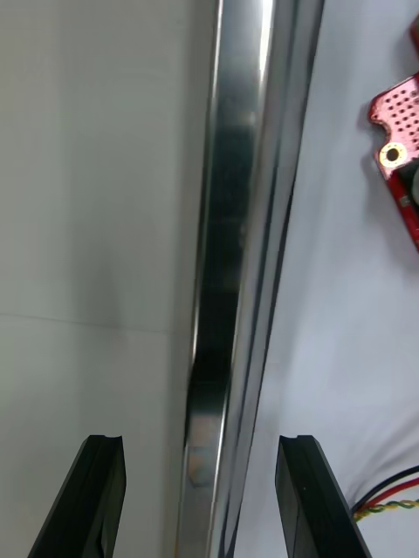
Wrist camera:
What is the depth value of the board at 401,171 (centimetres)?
The camera is 8.5 centimetres from the board at 401,171.
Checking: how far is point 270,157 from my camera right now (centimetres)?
It's about 7.0 centimetres away.
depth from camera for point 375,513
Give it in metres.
It's about 0.137 metres away.
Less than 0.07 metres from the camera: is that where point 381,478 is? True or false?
false
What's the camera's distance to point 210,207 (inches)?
That's 2.8 inches.
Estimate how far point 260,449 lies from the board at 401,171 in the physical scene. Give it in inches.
roughly 4.2 inches
